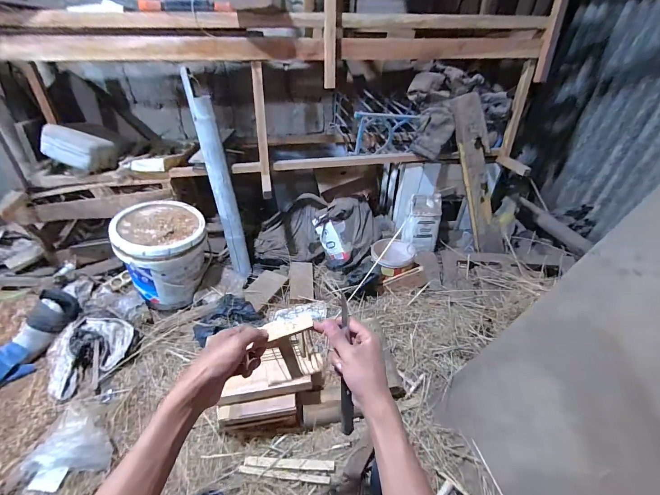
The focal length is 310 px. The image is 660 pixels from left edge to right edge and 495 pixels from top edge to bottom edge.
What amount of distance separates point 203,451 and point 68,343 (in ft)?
1.884

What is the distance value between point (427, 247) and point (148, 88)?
1516mm

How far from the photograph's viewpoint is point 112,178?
44.47 inches

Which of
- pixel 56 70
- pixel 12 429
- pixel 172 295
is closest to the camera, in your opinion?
pixel 12 429

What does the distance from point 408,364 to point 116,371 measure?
0.912 m

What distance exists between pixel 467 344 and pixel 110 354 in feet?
3.755

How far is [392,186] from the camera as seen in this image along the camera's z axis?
1.506 m

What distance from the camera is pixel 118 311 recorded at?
3.515 feet

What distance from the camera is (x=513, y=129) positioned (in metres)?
1.272

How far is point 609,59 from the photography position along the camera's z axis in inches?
52.62

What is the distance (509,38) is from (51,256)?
1993 mm

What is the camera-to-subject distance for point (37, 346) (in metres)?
0.973

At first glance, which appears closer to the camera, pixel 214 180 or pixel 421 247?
pixel 214 180

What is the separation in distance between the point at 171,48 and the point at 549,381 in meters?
1.320

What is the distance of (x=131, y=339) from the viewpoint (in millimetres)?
1013

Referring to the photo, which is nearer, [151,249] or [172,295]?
[151,249]

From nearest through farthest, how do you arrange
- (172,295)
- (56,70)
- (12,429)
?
(12,429), (172,295), (56,70)

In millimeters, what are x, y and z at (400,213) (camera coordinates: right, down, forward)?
(335, -161, 1475)

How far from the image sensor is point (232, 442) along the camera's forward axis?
0.846 meters

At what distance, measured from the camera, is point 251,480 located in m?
0.753

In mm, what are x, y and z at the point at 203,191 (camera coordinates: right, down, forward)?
(-641, -281, 1556)

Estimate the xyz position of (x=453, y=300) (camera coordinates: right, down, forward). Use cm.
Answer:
(46.2, 19.7, 115.4)

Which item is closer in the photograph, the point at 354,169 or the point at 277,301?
the point at 277,301
